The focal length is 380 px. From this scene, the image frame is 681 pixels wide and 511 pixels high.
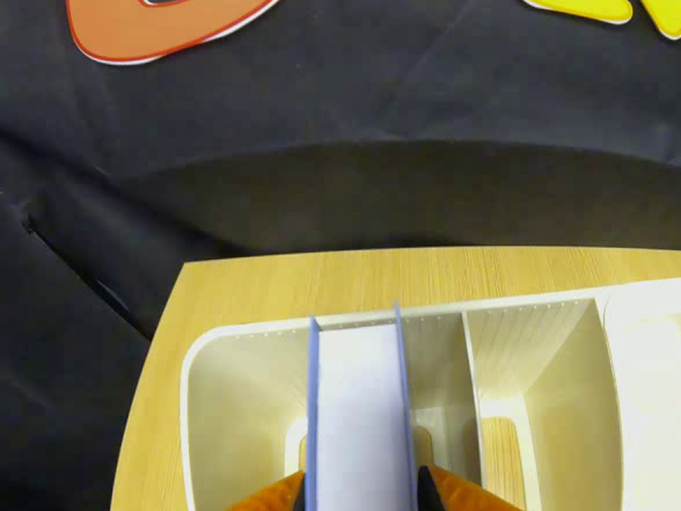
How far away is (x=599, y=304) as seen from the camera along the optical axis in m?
0.164

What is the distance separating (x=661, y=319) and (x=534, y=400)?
165 millimetres

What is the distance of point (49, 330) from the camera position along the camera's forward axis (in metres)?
0.481

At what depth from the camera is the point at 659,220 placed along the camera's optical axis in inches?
13.44

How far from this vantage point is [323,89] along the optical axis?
30.9cm

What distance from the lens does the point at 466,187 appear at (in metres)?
0.370

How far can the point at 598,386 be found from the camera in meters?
0.162

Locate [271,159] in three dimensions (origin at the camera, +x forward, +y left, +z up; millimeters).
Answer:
(373, 72, 117)

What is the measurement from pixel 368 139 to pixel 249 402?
28.3 centimetres

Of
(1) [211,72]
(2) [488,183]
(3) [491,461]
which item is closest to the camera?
(3) [491,461]

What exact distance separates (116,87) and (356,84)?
10.03 inches

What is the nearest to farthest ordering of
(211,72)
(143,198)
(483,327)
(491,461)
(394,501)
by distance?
(394,501) → (483,327) → (491,461) → (211,72) → (143,198)

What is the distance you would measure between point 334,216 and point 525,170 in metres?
0.221

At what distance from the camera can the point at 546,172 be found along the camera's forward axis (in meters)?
0.333

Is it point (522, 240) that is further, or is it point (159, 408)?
point (522, 240)

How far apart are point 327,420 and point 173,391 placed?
32.6 cm

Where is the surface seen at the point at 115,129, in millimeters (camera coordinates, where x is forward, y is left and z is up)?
(344, 257, 179)

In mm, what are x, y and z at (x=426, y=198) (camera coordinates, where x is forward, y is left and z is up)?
(391, -93, 73)

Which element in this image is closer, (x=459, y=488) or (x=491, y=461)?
(x=459, y=488)

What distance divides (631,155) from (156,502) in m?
0.651

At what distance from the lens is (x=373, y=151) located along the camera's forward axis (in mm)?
352

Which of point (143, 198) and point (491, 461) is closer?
point (491, 461)

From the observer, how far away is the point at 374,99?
31.1 centimetres
